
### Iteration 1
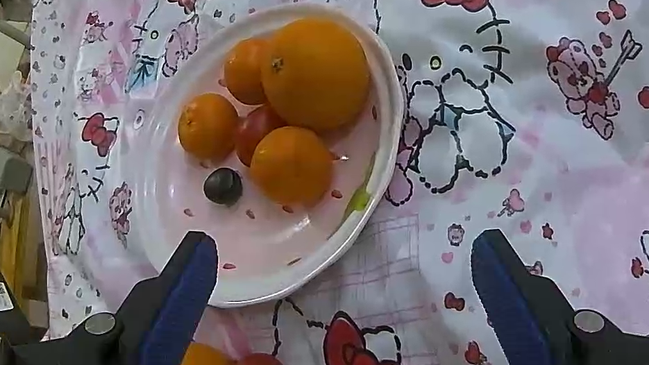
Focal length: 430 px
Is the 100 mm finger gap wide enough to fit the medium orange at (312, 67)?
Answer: yep

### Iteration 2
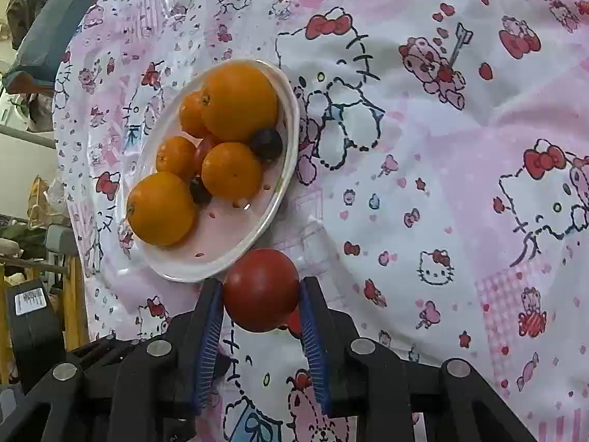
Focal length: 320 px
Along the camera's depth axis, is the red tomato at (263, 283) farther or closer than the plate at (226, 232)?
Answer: closer
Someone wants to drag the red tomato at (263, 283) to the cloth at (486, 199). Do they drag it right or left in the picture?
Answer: right
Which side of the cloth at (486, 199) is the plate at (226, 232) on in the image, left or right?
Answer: left
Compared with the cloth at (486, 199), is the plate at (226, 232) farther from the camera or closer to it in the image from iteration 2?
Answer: farther
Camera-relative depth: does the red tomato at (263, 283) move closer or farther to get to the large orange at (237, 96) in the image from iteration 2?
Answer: farther
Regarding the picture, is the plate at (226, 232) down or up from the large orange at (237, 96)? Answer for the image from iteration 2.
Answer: down
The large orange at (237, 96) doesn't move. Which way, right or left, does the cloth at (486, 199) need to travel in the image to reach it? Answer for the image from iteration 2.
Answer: left
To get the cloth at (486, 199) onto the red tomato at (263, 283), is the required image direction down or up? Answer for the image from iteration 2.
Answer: down
